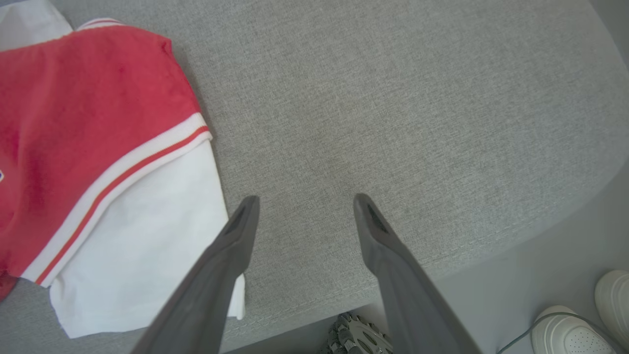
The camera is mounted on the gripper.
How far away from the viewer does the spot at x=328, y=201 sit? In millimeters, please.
159 millimeters.
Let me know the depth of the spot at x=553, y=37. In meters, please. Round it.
0.16 meters.
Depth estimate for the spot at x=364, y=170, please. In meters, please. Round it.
0.16 meters.
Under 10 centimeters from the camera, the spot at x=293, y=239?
Nope.
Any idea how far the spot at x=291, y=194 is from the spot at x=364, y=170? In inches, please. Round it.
2 inches.
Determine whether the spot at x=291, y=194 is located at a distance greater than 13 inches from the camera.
Nope.
